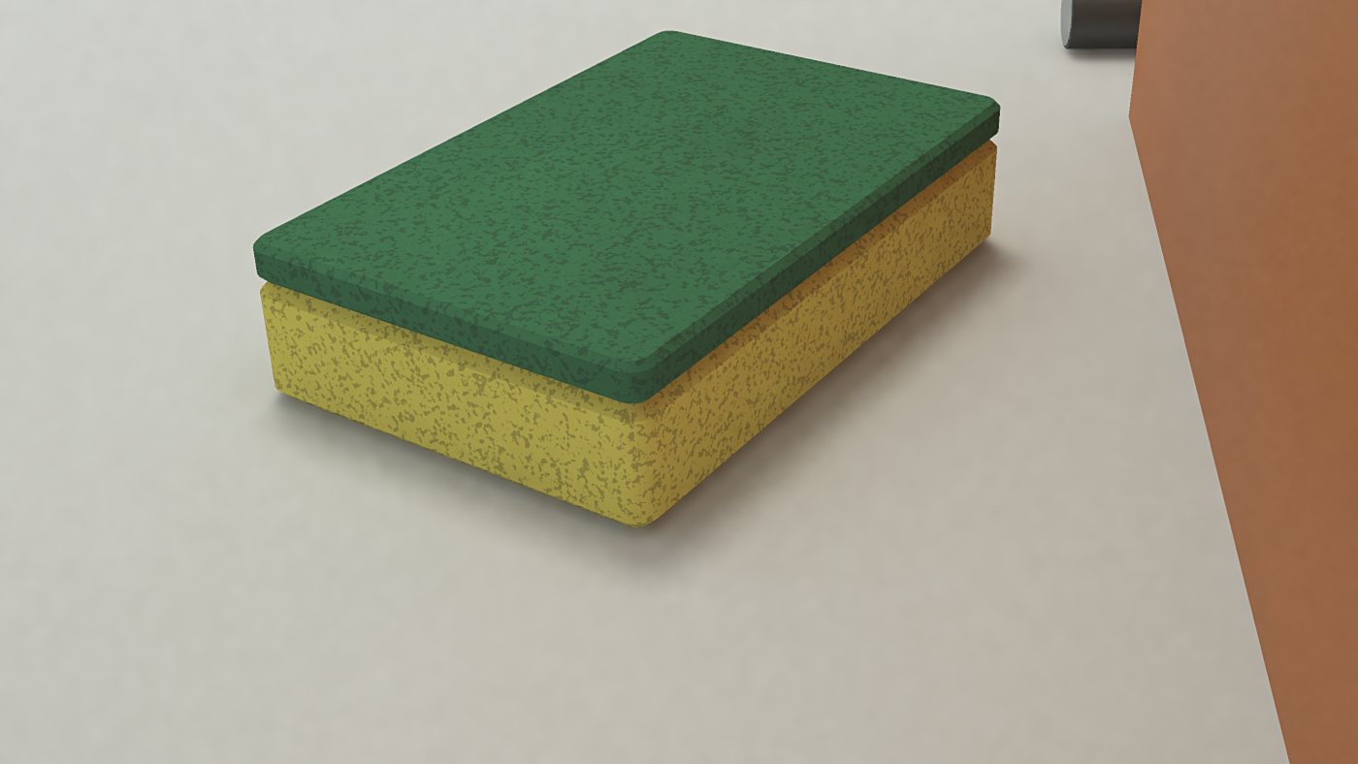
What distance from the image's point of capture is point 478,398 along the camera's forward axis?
0.228 meters

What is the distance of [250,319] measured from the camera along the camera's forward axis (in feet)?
0.905

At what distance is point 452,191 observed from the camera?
255 mm

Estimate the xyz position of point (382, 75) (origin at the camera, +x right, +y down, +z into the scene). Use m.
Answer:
(-0.062, -0.064, 0.367)

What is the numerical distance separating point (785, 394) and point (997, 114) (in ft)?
0.221

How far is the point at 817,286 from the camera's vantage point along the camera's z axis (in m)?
0.244

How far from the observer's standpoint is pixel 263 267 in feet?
0.794

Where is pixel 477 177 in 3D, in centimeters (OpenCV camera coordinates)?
(-3.0, -3.0, 25.9)

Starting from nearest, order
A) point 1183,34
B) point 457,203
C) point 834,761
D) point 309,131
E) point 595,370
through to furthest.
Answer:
point 834,761
point 595,370
point 457,203
point 1183,34
point 309,131

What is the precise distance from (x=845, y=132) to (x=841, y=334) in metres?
0.036

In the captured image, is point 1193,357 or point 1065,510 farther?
point 1193,357

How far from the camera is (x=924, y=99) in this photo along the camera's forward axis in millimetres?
282

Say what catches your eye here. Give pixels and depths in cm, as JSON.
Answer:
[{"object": "sponge", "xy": [630, 265], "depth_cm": 23.3}]

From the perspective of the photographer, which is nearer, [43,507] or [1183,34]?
[43,507]

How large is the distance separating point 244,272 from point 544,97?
2.25 inches

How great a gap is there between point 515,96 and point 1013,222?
0.360 ft

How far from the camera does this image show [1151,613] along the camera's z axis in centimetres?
20.8

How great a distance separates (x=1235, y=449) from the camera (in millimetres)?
222
